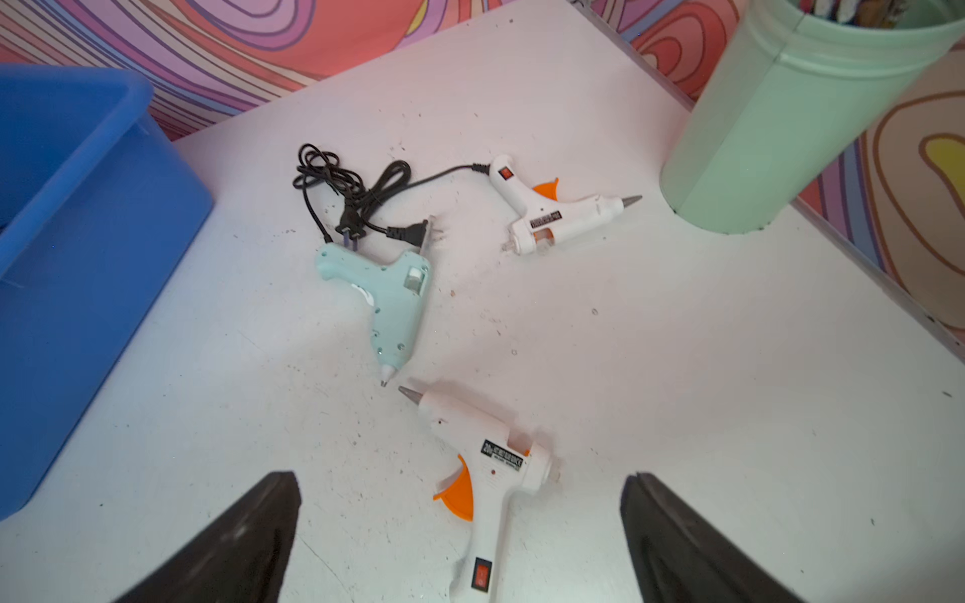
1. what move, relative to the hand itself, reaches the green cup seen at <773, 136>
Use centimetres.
Right by 20.5 centimeters, up by 7.9 centimeters, forward by 18.8 centimeters
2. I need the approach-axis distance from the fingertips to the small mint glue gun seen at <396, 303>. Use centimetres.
20.3 centimeters
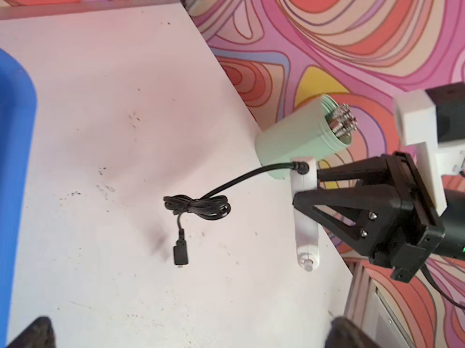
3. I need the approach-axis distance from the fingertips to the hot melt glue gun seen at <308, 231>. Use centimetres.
18.3 centimeters
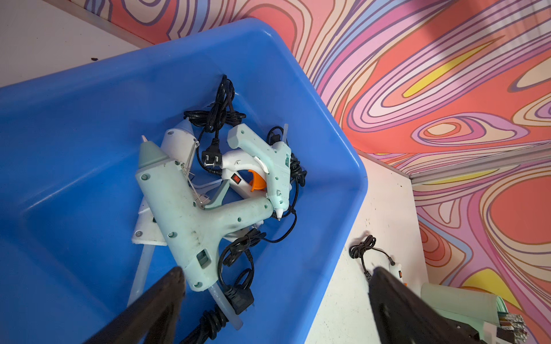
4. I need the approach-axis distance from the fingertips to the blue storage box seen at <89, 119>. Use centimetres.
11.4 centimeters
